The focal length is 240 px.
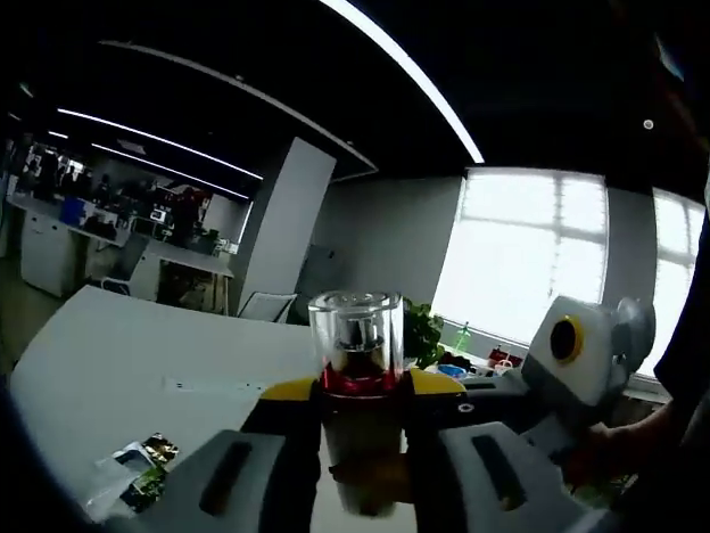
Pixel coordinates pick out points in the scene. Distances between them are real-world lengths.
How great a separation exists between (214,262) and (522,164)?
3832mm

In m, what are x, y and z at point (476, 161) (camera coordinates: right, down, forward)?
(1.273, -1.109, 2.123)

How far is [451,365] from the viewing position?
111.3 centimetres

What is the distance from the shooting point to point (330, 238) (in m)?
3.885

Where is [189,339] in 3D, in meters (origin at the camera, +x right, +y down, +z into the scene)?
(-0.570, 0.253, 0.654)

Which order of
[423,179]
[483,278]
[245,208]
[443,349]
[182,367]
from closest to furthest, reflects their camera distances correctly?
1. [182,367]
2. [443,349]
3. [483,278]
4. [423,179]
5. [245,208]

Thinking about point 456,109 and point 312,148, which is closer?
point 456,109

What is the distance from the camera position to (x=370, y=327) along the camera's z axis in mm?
85

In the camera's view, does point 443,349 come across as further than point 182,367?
Yes

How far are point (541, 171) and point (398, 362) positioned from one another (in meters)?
2.894

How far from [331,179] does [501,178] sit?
287.7 centimetres

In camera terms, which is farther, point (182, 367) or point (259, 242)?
point (259, 242)

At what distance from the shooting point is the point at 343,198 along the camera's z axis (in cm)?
399.5

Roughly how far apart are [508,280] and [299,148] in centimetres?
287.3

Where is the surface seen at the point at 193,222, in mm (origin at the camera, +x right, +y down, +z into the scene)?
(-2699, -722, 3315)

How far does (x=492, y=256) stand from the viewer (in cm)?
220.0

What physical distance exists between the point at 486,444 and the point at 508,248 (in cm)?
256.4

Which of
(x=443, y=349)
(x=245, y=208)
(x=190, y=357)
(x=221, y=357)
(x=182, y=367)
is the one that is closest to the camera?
(x=182, y=367)

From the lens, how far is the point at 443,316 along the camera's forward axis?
243.3 centimetres

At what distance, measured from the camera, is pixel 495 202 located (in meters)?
2.270

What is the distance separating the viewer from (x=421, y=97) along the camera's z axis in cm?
191.3

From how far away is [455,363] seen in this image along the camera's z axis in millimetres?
1180

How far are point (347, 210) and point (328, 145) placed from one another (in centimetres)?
109.8
